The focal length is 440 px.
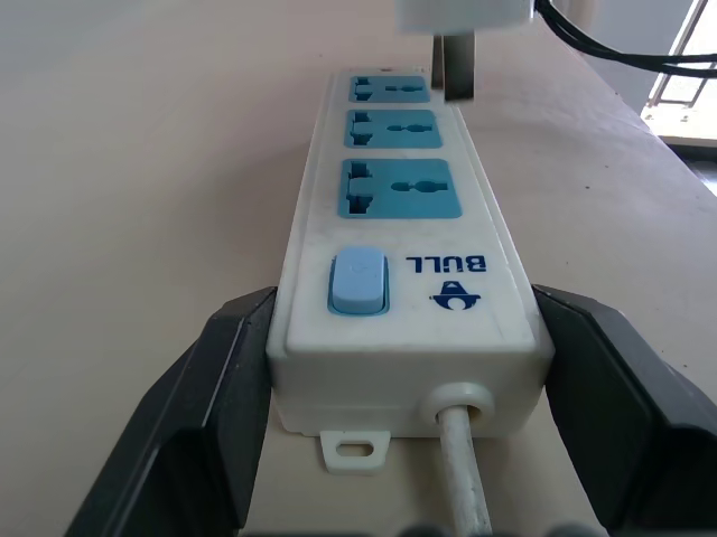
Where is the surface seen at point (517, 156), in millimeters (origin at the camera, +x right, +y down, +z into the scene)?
(78, -57, 218)

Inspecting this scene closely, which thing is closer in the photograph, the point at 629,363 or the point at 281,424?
the point at 629,363

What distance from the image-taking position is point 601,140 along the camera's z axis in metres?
0.232

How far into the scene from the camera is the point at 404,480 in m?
0.100

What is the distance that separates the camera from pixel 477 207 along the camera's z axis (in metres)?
0.117

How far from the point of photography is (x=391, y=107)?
0.167 metres

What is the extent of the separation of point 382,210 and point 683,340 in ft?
0.330

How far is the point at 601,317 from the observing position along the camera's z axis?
2.92 inches

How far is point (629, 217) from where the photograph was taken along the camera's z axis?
18.1 centimetres

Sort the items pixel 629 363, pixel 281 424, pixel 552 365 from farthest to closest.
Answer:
pixel 281 424 → pixel 552 365 → pixel 629 363

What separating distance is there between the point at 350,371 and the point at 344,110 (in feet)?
0.376

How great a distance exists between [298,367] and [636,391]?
5.6 cm

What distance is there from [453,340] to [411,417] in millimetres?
22

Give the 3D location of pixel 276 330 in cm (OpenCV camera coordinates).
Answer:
(-1.6, 1.2, 8.6)

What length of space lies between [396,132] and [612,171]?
0.123m

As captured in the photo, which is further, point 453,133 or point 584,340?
point 453,133

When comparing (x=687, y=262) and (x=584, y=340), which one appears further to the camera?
(x=687, y=262)

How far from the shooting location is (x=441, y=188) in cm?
12.8

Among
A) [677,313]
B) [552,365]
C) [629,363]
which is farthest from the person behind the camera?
[677,313]

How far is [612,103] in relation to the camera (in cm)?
26.9

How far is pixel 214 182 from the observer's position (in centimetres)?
18.8

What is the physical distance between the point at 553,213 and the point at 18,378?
191 mm

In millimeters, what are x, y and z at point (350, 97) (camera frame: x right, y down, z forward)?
(-4, -69, 174)
